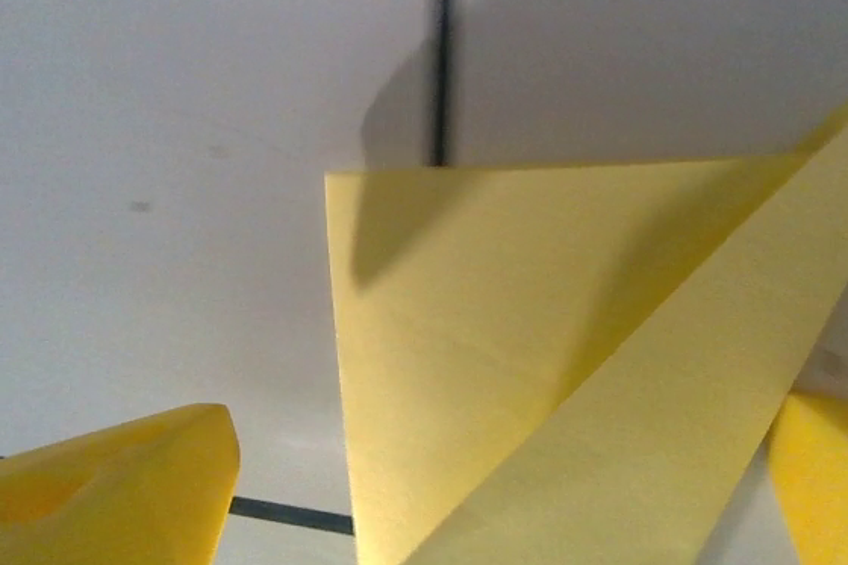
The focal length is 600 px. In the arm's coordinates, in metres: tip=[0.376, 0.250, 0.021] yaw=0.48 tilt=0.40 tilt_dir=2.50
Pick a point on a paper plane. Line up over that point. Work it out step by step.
Paper plane: pixel (577, 296)
Spot straight below the gripper: (502, 417)
Offset right in the image ~ 0.013 m
Offset up in the image ~ 0.020 m
Image right, in the arm's axes = (cos(yaw), sin(yaw)) = (cos(0.48), sin(0.48)) = (0.887, 0.462)
Image up, in the arm's axes = (-sin(yaw), cos(yaw)) = (-0.462, 0.887)
Move = offset right * image right + offset up * image up = 0.013 * (0.887, 0.462) + 0.020 * (-0.462, 0.887) = (0.002, 0.024) m
New position = tip + move = (0.376, 0.250) + (0.002, 0.024) = (0.378, 0.274) m
Length of the move = sqrt(0.002**2 + 0.024**2) = 0.024 m
Lined up before the move (within 0.02 m)? 0.024 >= 0.02, so no
